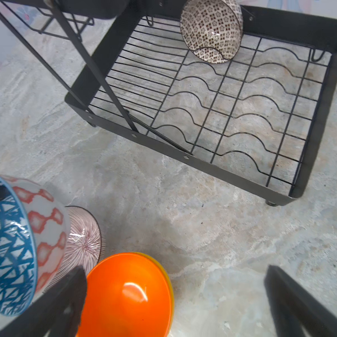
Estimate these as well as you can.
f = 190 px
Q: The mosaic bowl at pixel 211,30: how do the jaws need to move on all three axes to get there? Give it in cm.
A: 7 centimeters right, 15 centimeters up, 38 centimeters forward
